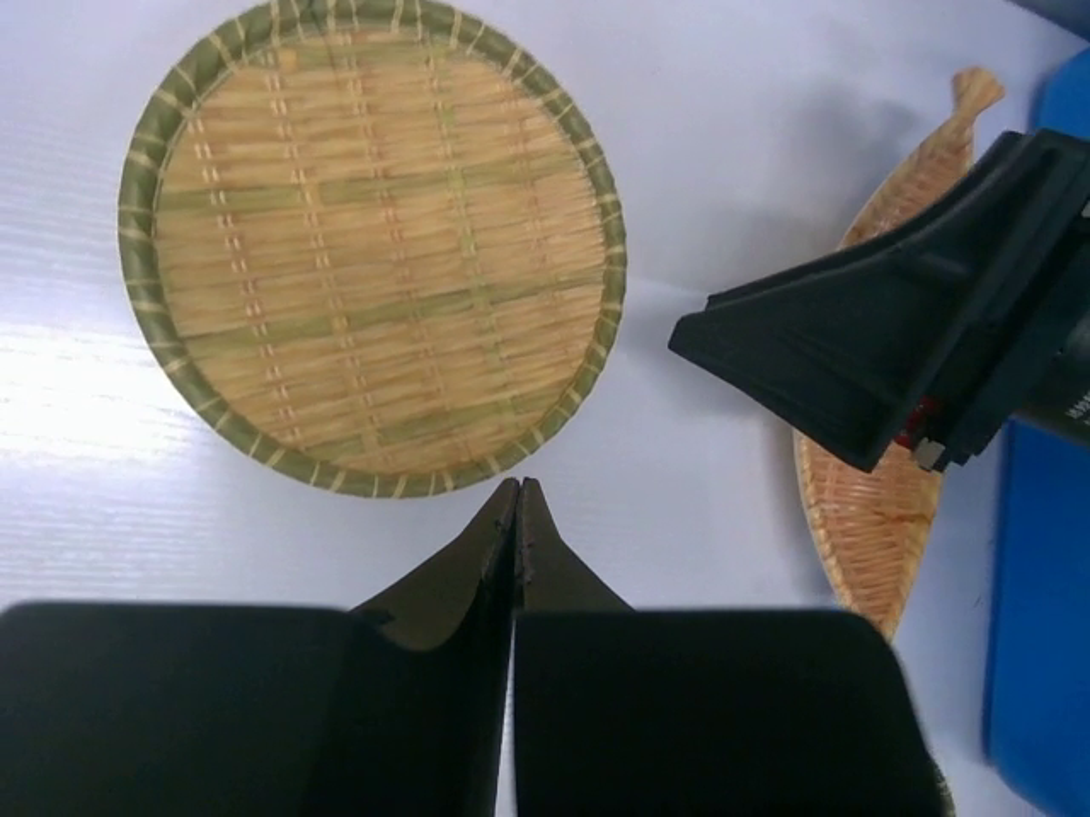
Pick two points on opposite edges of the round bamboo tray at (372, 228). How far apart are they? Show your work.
Actual size: about 17.5 cm
Opposite edges: (121, 248), (624, 248)
Size in pixels = 624 - 121 = 503 px
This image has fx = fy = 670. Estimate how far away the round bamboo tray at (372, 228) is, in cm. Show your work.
Distance from the camera = focal length * actual size / size in pixels = 670 * 17.5 / 503 = 23.3 cm
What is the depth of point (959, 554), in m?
0.400
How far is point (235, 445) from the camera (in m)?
0.219
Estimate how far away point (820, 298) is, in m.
0.206
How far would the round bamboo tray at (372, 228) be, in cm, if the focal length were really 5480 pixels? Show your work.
Distance from the camera = focal length * actual size / size in pixels = 5480 * 17.5 / 503 = 190.7 cm
